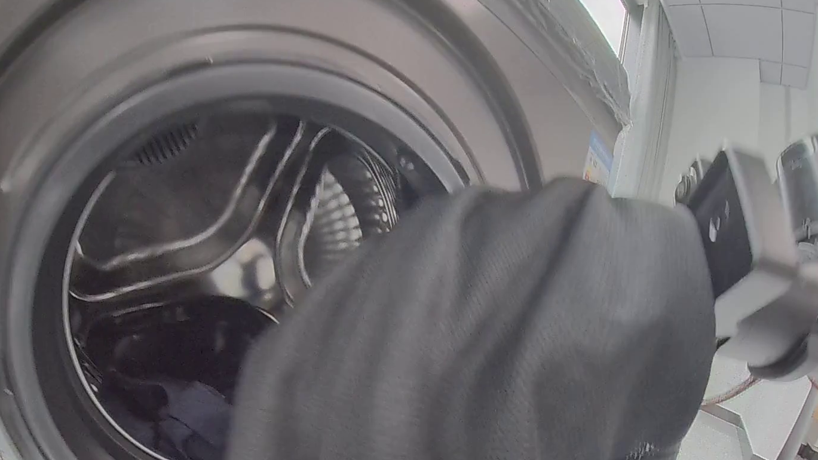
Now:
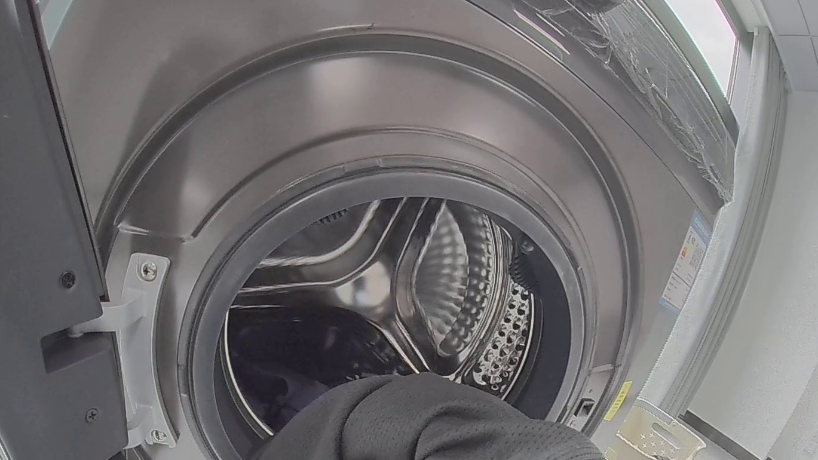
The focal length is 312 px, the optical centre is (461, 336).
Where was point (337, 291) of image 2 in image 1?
[216, 276]
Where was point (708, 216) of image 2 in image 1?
[607, 140]
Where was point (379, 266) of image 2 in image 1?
[259, 244]
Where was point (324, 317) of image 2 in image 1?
[208, 311]
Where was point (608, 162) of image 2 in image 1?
[491, 67]
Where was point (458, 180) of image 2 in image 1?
[310, 75]
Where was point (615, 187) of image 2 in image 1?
[502, 95]
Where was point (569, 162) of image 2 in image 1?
[445, 64]
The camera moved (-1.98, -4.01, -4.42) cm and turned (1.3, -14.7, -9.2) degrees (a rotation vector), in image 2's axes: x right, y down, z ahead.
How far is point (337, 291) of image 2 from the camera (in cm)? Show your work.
In image 1: (216, 276)
Lens distortion: too large to triangulate
Depth ≈ 44.2 cm
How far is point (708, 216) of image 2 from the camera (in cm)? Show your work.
In image 1: (607, 140)
Lens distortion: too large to triangulate
Depth ≈ 29.2 cm
